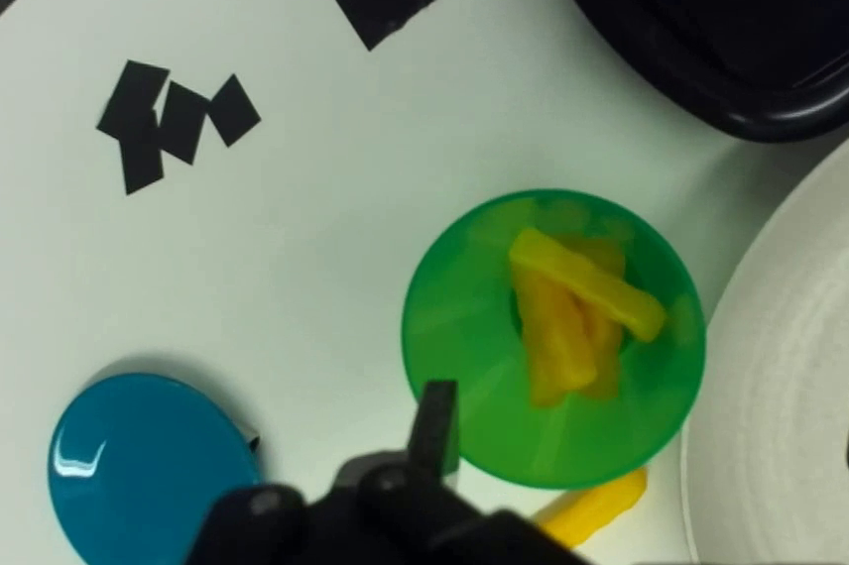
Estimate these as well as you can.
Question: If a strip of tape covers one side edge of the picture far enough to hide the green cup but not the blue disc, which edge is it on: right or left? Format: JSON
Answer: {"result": "right"}

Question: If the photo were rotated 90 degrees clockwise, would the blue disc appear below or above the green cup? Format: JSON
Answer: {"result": "above"}

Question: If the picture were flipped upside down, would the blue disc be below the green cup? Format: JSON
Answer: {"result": "no"}

